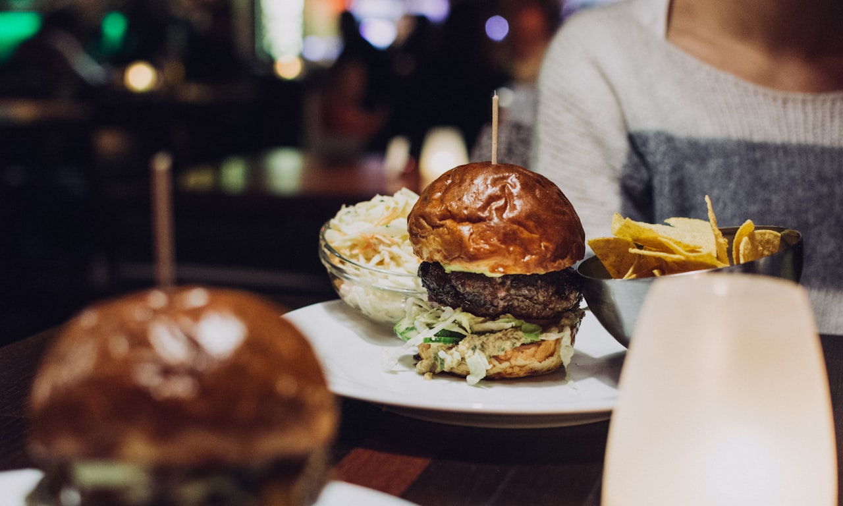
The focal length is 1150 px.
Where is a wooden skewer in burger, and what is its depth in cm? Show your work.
Pixel: (494, 273)
Edge pixels: (491, 377), (494, 101)
Span in the image = sqrt((494 - 491)^2 + (377 - 101)^2) = 276 px
Real span ≈ 17.0 cm
Distance from the camera = focal length * real span / span in the image = 1150 * 17.0 / 276 = 70.8 cm
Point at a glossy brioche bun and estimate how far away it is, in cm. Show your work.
Pixel: (180, 383)
Edge pixels: (33, 385), (325, 383)
Span in the image = sqrt((325 - 33)^2 + (385 - 383)^2) = 292 px
Real span ≈ 11.0 cm
Distance from the camera = focal length * real span / span in the image = 1150 * 11.0 / 292 = 43.3 cm
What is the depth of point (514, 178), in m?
0.706
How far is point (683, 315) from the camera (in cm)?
44.9
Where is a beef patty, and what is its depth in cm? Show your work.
Pixel: (502, 292)
Edge pixels: (421, 282), (581, 298)
Span in the image = sqrt((581 - 421)^2 + (298 - 282)^2) = 161 px
Real span ≈ 10.0 cm
Distance from the camera = focal length * real span / span in the image = 1150 * 10.0 / 161 = 71.4 cm
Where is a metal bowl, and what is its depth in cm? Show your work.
Pixel: (634, 292)
Edge pixels: (589, 304), (801, 250)
Span in the image = sqrt((801 - 589)^2 + (304 - 250)^2) = 219 px
Real span ≈ 12.7 cm
Distance from the camera = focal length * real span / span in the image = 1150 * 12.7 / 219 = 66.7 cm
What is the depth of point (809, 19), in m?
1.062
